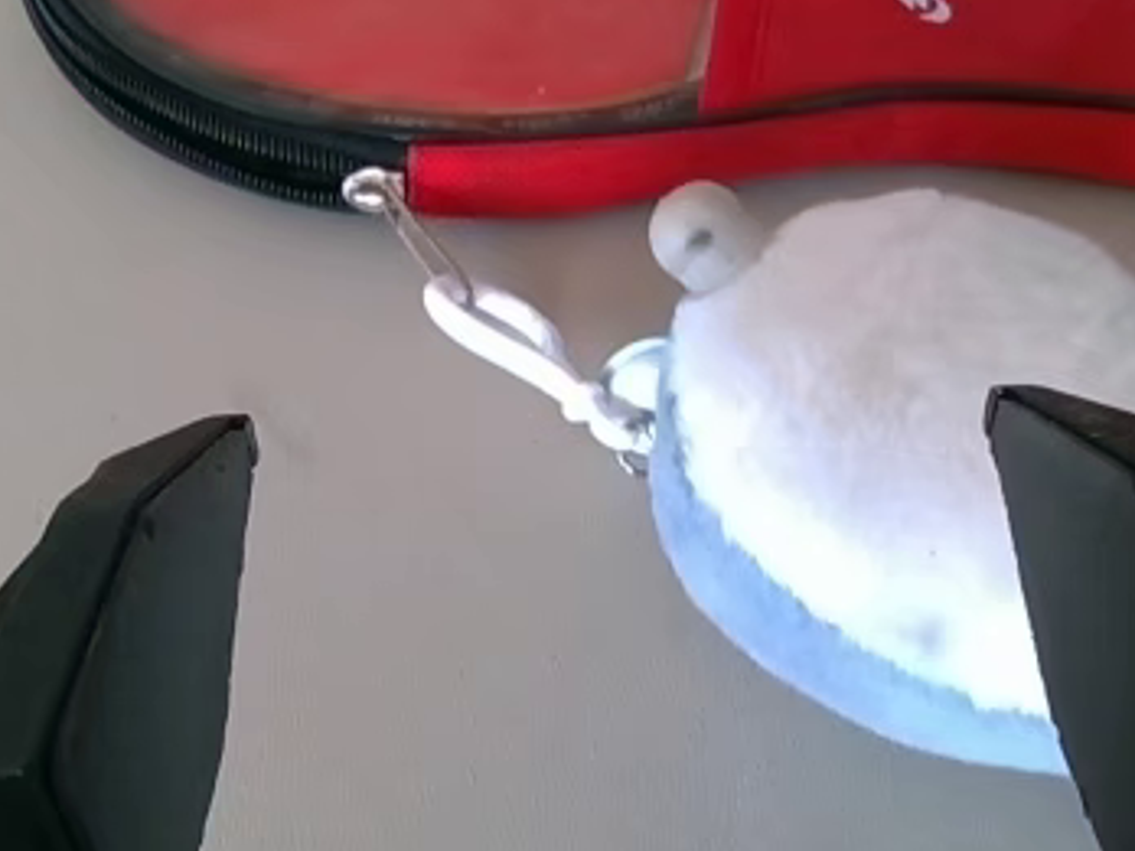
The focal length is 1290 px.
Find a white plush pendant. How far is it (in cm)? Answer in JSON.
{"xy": [807, 409], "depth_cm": 16.6}
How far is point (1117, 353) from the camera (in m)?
0.168
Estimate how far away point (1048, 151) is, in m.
0.256
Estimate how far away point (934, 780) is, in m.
0.199
